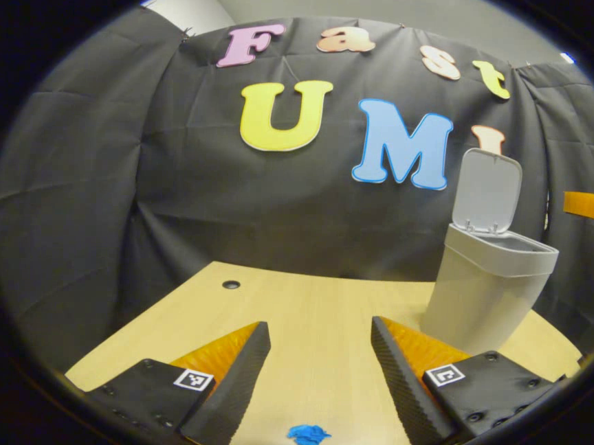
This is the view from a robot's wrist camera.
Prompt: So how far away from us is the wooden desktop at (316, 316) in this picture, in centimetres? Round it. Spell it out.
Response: forty-eight centimetres

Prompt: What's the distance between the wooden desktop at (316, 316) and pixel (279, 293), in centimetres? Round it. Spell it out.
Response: fourteen centimetres

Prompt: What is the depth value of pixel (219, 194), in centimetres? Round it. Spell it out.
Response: sixty-six centimetres

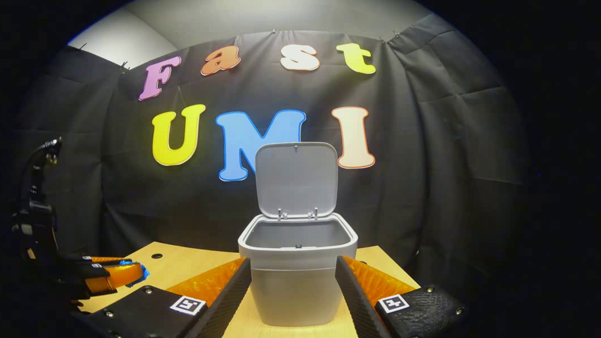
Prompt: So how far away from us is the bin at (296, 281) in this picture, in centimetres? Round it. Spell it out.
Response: twenty-three centimetres

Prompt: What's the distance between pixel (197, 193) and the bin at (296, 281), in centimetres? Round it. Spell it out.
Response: fifty-seven centimetres

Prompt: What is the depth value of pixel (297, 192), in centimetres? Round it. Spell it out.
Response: forty-three centimetres

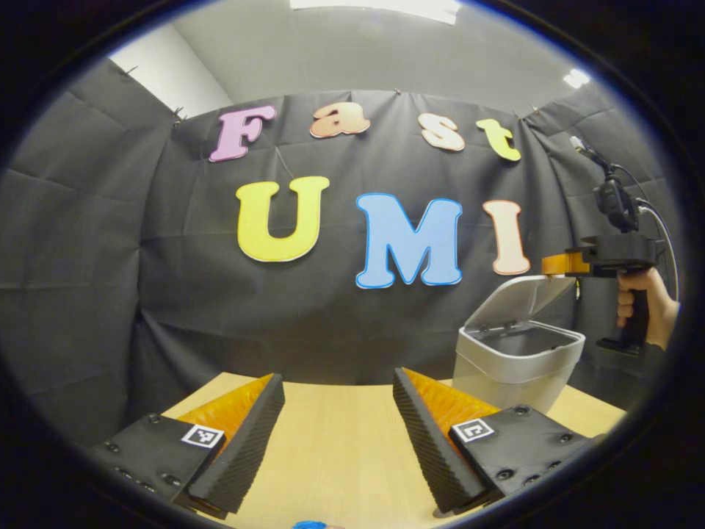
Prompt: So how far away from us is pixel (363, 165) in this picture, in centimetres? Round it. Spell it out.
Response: fifty-nine centimetres

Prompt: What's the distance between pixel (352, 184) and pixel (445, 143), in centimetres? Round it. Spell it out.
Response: thirty-four centimetres

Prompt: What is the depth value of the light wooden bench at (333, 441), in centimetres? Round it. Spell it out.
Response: thirty-two centimetres

